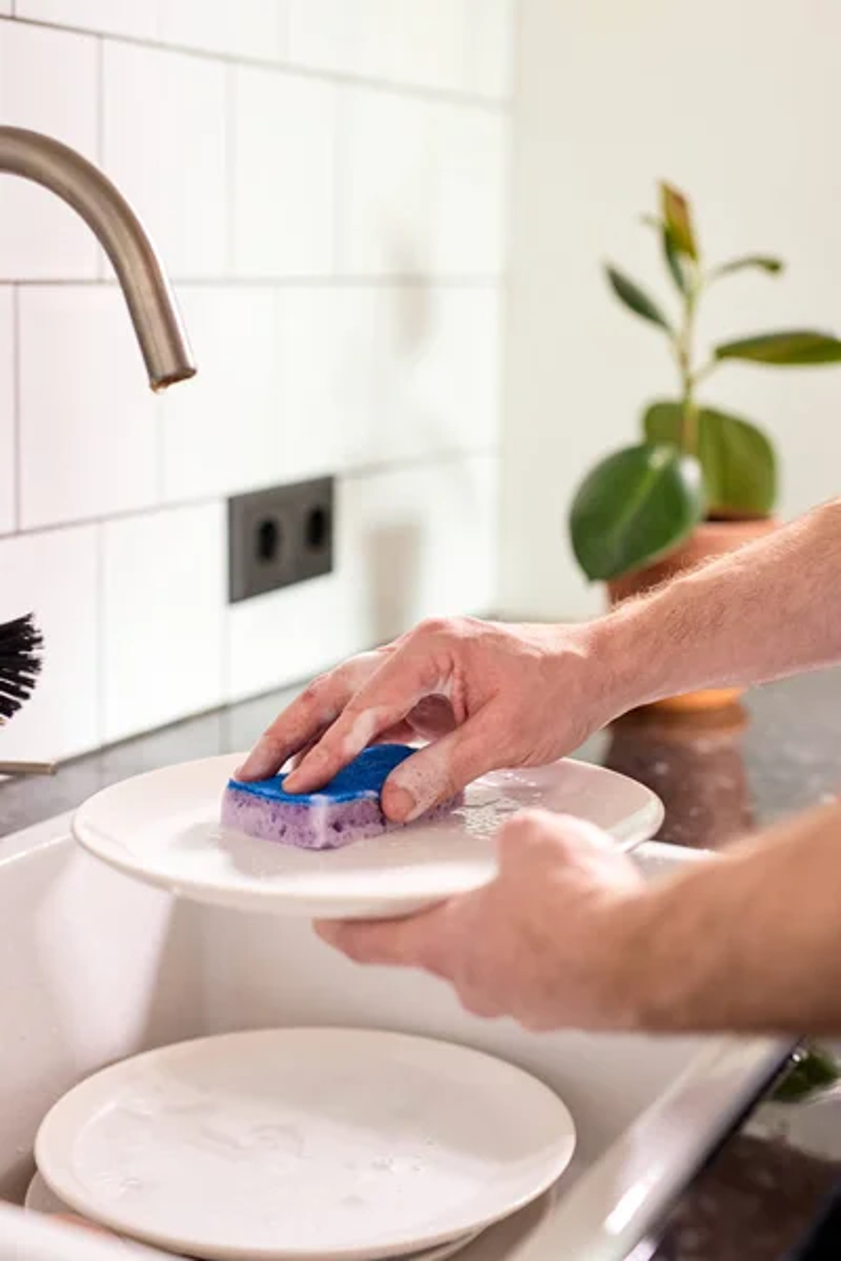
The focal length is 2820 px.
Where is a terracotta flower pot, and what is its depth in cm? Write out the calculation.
Location: (678, 564)
Endpoints: (675, 709), (705, 522)
Span in pixels = √((705 - 675)² + (709 - 522)²) = 189 px
True span ≈ 12.8 cm
Distance from the camera = focal length · true span / span in pixels = 2820 · 12.8 / 189 = 191.0 cm
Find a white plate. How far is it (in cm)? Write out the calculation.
Location: (347, 875)
Endpoints: (91, 850), (659, 824)
Span in pixels = √((659 - 91)² + (850 - 824)²) = 569 px
True span ≈ 25.6 cm
Distance from the camera = focal length · true span / span in pixels = 2820 · 25.6 / 569 = 126.9 cm
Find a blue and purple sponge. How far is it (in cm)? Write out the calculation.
Location: (324, 805)
Endpoints: (223, 822), (461, 797)
Span in pixels = √((461 - 223)² + (822 - 797)²) = 239 px
True span ≈ 10.9 cm
Distance from the camera = focal length · true span / span in pixels = 2820 · 10.9 / 239 = 128.6 cm
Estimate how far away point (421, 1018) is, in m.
1.502
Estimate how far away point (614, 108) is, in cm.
214.3
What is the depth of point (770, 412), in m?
2.133
